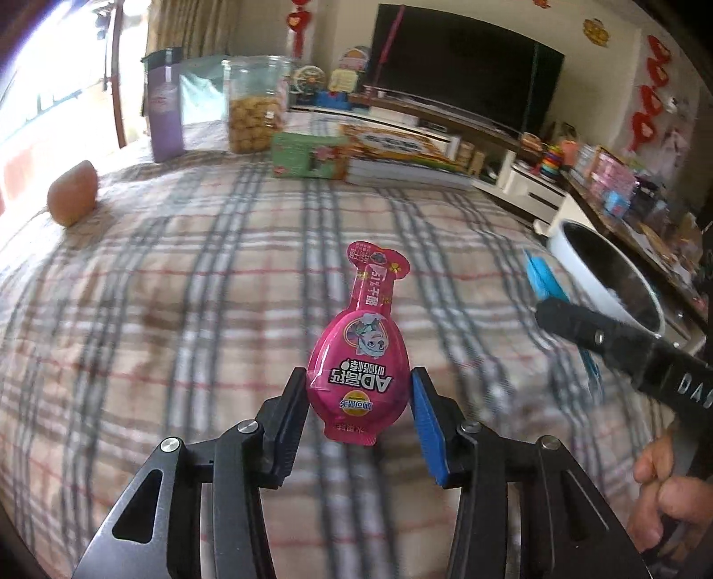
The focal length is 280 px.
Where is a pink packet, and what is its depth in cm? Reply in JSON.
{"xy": [360, 356], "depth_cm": 10.9}
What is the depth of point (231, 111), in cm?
27.8
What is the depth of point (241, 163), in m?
0.296
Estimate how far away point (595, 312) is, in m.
0.093
